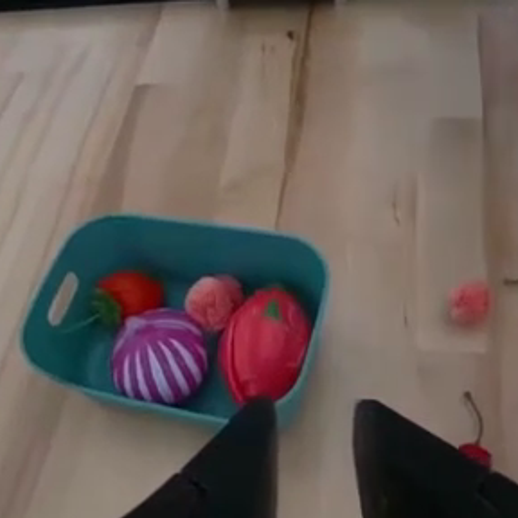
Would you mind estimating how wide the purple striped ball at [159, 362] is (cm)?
about 5.2 cm
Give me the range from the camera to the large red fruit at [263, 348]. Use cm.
about 29.8 cm
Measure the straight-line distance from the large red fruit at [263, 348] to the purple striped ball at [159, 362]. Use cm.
about 5.6 cm
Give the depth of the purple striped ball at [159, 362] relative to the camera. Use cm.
about 30.8 cm
